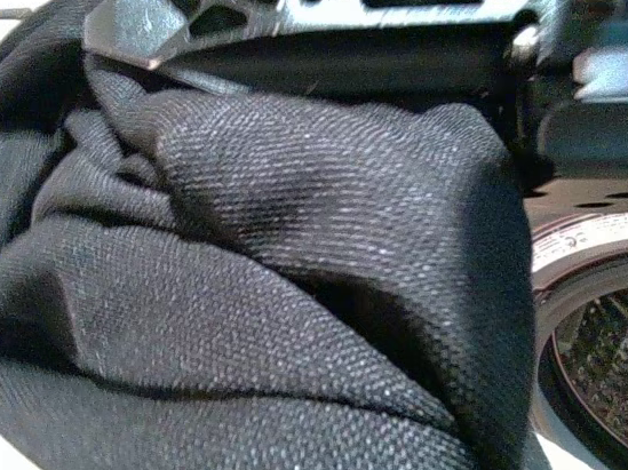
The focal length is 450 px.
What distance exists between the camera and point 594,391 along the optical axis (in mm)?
422

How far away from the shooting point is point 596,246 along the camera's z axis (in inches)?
13.47

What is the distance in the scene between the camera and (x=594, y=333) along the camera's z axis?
38.7 cm

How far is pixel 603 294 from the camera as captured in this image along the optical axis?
36.1 cm

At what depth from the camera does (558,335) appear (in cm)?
40.2

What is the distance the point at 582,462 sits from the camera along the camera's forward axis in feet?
1.44

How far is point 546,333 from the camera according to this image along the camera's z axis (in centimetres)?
40.6
